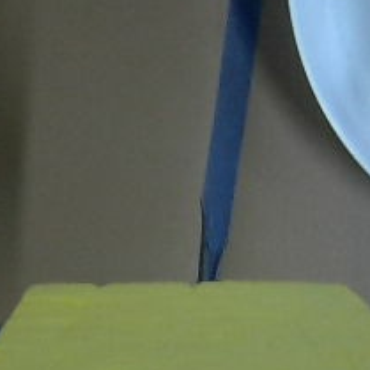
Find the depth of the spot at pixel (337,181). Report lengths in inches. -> Approx. 10.6 inches.
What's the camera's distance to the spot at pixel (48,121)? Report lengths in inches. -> Approx. 10.2 inches.
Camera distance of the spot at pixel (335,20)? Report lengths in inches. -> Approx. 10.1 inches.
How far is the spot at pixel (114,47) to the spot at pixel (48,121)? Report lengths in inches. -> Approx. 1.2 inches.
